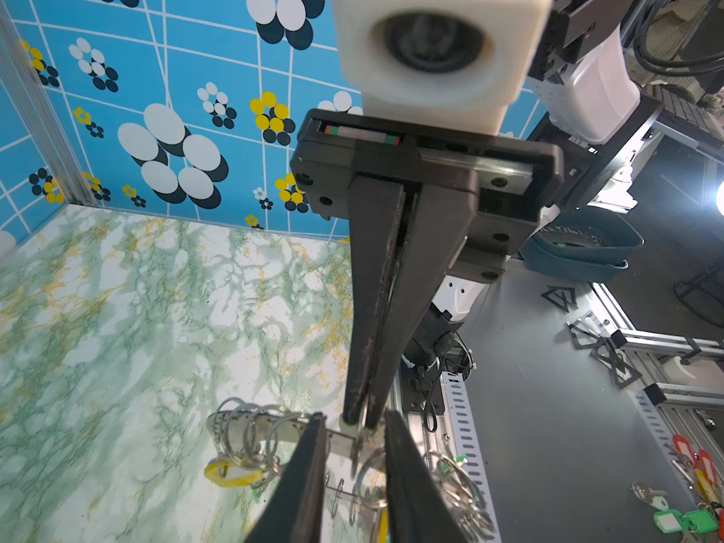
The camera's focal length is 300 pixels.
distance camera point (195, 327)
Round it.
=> 21 inches
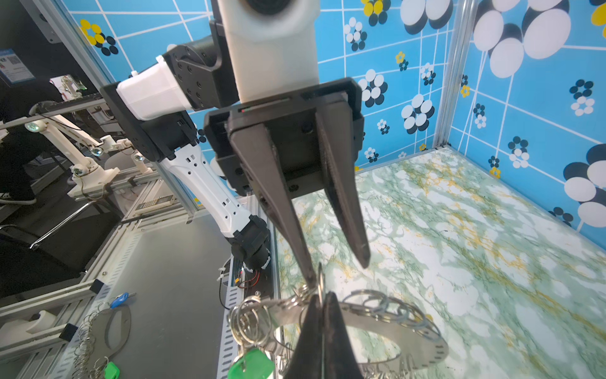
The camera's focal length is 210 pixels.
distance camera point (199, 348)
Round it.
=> 18 inches
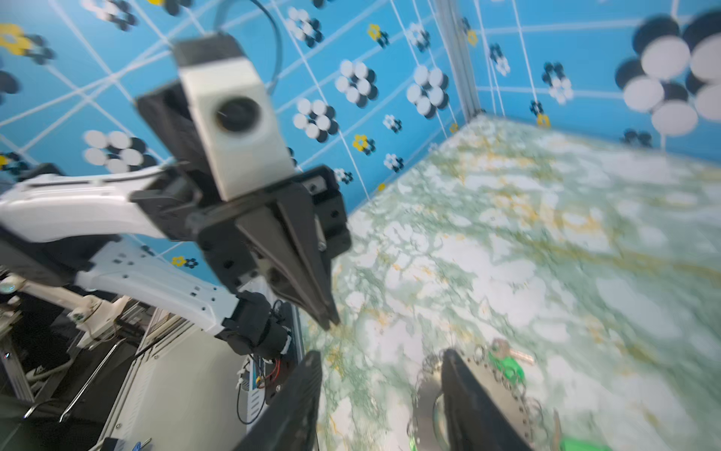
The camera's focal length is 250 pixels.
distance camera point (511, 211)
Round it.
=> 19 inches
